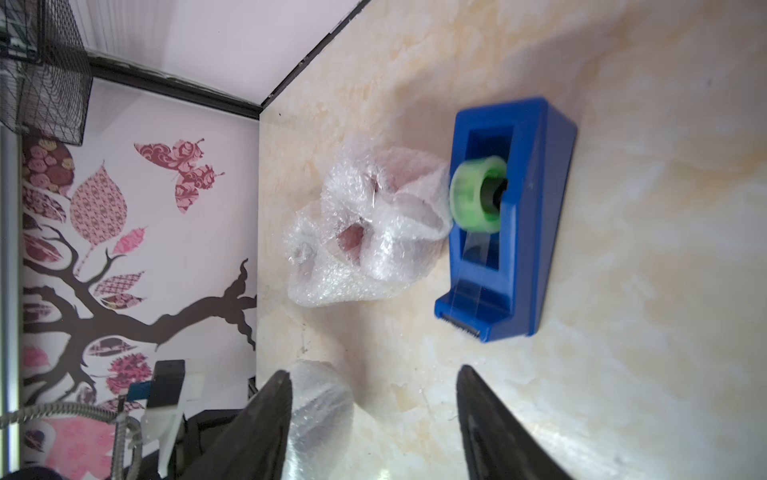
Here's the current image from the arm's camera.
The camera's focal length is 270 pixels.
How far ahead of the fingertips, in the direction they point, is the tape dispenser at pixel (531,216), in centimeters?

9.9 centimeters

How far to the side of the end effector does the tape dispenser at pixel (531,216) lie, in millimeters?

101 millimeters to the right

